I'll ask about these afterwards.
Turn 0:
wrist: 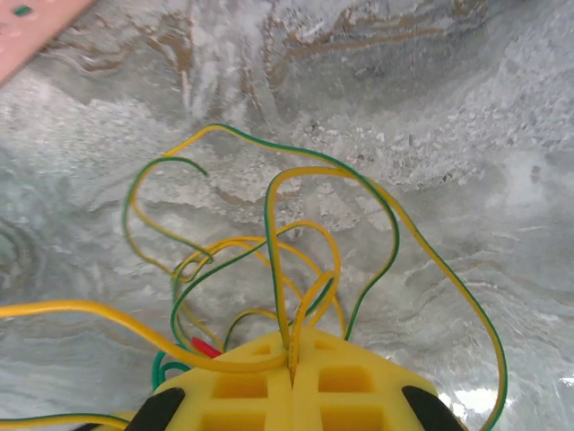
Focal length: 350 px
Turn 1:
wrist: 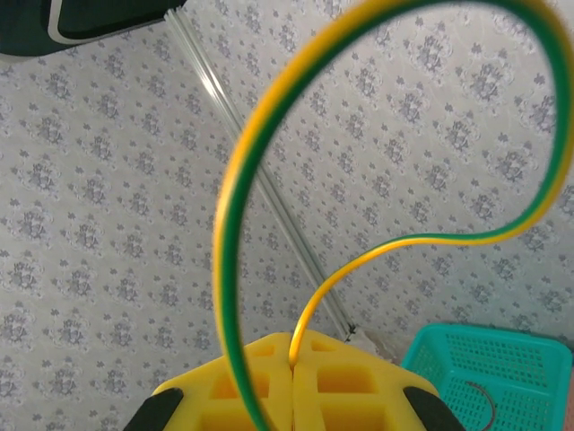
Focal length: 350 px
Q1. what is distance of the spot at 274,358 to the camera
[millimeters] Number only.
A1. 76

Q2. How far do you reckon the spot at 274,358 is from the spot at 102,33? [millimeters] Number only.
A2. 836

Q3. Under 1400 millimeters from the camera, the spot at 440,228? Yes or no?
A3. yes

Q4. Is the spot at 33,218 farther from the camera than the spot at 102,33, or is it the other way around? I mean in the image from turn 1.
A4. spot at 102,33

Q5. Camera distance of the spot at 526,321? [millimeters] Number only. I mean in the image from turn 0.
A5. 113

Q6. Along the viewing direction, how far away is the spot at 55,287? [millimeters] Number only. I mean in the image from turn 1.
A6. 620

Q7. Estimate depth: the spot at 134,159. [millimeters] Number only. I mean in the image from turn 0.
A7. 173

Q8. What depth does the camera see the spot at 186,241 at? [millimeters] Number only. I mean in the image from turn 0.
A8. 163

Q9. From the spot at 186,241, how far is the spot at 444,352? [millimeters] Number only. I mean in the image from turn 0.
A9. 116

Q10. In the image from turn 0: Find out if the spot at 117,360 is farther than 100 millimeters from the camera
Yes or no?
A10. yes

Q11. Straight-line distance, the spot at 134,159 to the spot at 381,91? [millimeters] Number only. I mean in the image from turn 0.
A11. 121

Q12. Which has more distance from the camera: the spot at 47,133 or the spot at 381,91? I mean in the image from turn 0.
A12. spot at 47,133

